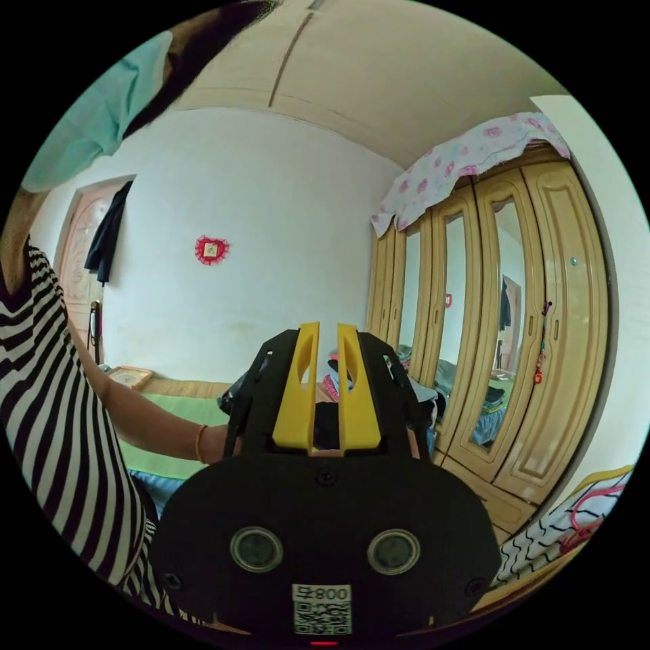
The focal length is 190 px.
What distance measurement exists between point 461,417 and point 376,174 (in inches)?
125.89

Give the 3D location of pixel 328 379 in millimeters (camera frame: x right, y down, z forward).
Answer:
(21, 534, 2082)

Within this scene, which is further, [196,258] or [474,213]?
[196,258]

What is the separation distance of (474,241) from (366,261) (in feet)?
4.706

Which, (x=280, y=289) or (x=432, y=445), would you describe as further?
(x=280, y=289)

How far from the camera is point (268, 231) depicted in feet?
6.343

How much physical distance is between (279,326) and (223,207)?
1561 mm

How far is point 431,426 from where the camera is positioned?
1.298 m

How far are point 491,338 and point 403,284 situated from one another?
1.053 meters

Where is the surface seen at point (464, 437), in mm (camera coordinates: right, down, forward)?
(1090, 826, 1109)

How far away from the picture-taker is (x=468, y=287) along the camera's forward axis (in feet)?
3.936

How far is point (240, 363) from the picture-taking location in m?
1.998

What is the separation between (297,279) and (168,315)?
5.130ft

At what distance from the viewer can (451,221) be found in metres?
1.332

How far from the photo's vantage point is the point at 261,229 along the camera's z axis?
190.5 centimetres

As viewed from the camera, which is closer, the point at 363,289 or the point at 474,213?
the point at 474,213

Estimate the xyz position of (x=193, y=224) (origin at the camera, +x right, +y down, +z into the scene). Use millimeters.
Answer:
(-1509, -1222, 1642)

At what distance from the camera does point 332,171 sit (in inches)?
78.66

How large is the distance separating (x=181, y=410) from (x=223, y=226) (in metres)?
1.910

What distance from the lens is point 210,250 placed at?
176.8 centimetres

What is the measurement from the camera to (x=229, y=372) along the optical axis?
1.960 metres
